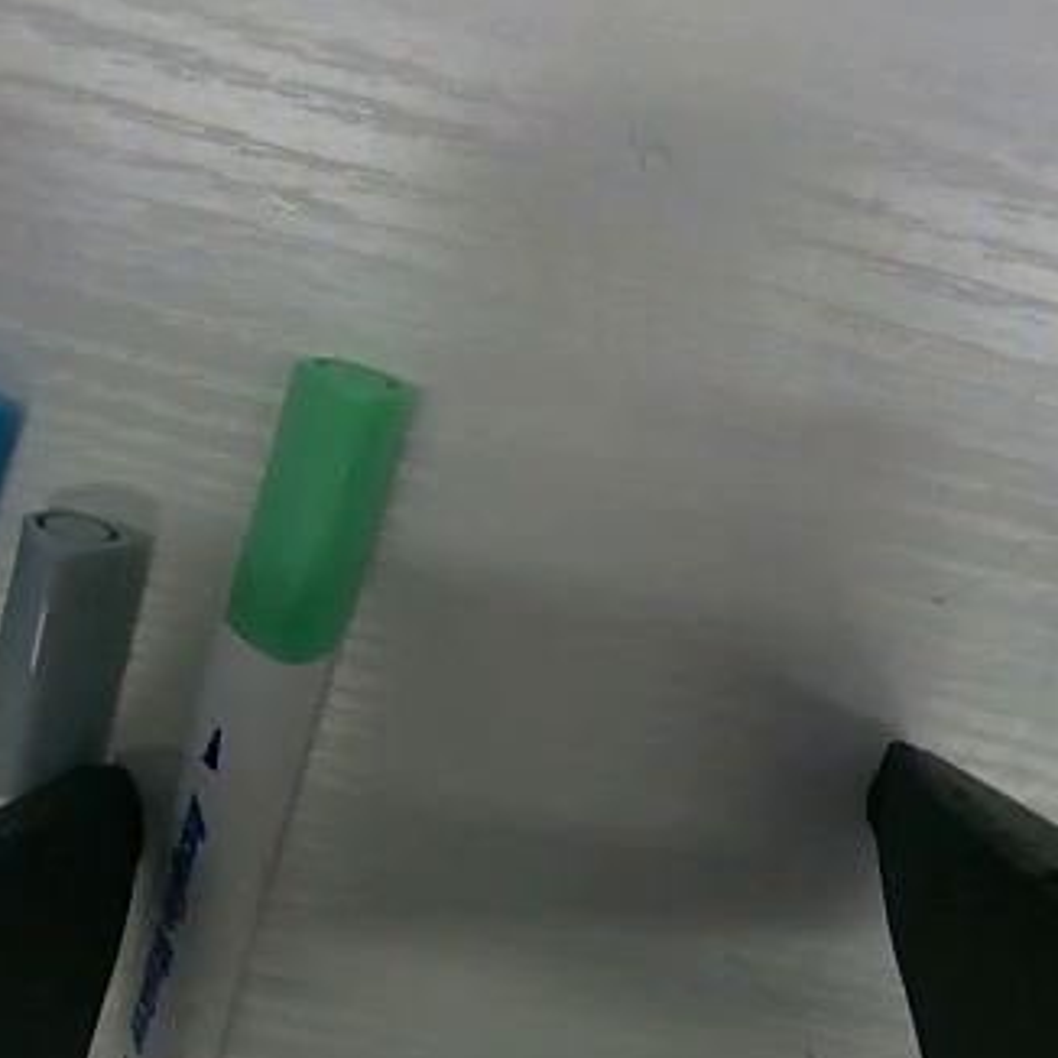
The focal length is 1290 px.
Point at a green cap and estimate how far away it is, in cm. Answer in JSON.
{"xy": [342, 410], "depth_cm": 13.2}
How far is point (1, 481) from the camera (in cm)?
13.9
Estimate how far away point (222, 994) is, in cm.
15.7
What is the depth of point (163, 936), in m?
0.15
